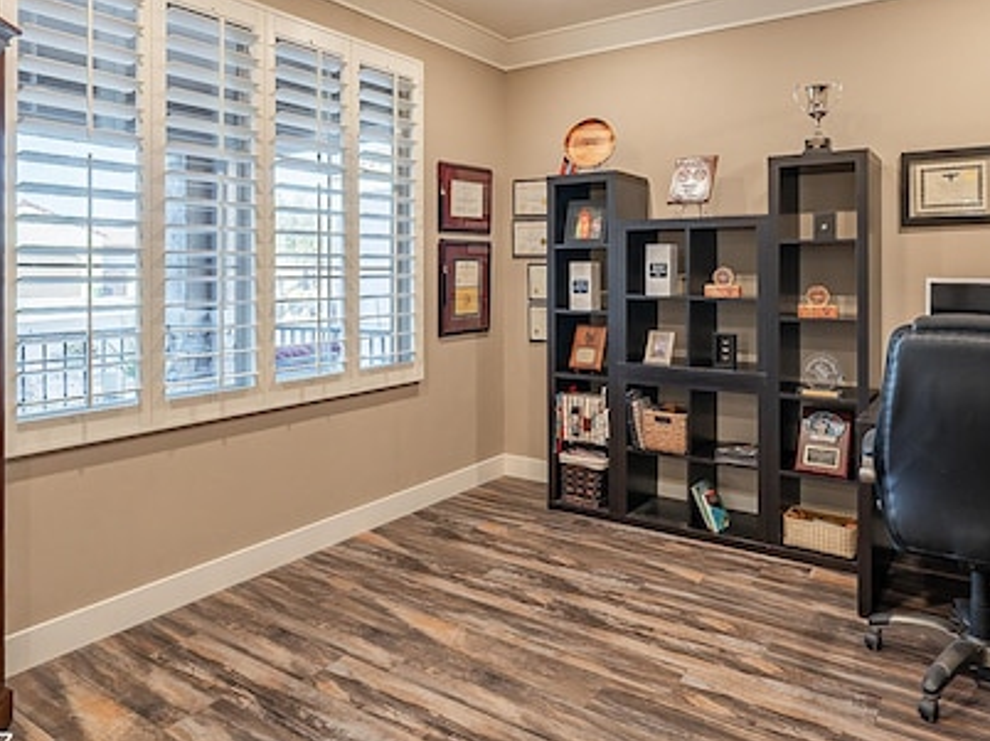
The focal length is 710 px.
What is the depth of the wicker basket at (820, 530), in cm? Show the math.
Endpoints: (782, 524), (857, 539)
Real size ≈ 34.9 cm
Size in the image = √((857 - 782)² + (539 - 524)²) = 76 px
Depth = focal length × real size / size in the image = 710 × 34.9 / 76 = 326.0 cm
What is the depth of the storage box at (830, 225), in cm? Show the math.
Endpoints: (796, 226), (858, 225)
Real size ≈ 29.3 cm
Size in the image = √((858 - 796)² + (226 - 225)²) = 62 px
Depth = focal length × real size / size in the image = 710 × 29.3 / 62 = 335.5 cm
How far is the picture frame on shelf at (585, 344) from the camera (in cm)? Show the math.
Endpoints: (587, 323), (587, 371)
Real size ≈ 27.1 cm
Size in the image = 371 - 323 = 48 px
Depth = focal length × real size / size in the image = 710 × 27.1 / 48 = 400.9 cm
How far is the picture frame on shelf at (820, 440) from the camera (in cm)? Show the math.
Endpoints: (823, 410), (823, 475)
Real size ≈ 29.8 cm
Size in the image = 475 - 410 = 65 px
Depth = focal length × real size / size in the image = 710 × 29.8 / 65 = 325.5 cm
